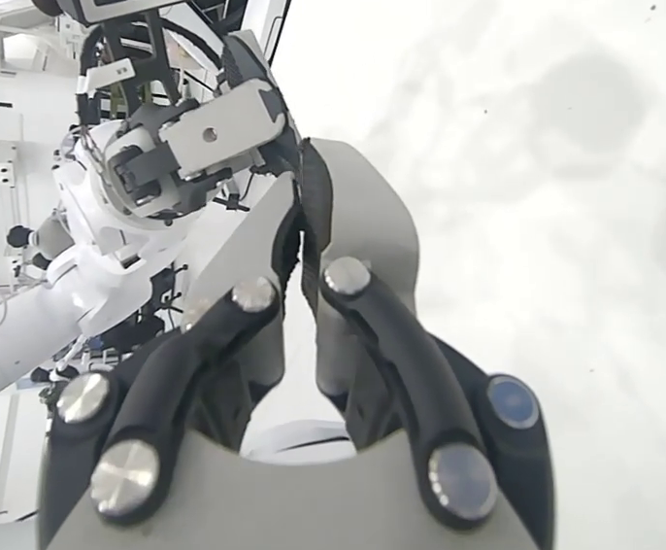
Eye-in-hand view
Query: is the camera less than 100 mm away from point (495, 69)
Result: no
Query: Give me the range from the camera to point (10, 87). Answer in mm. Leave out the unit.
Result: 4454
Query: Which of point (624, 346) and point (469, 19) is at the front, depth-wise?
Result: point (624, 346)
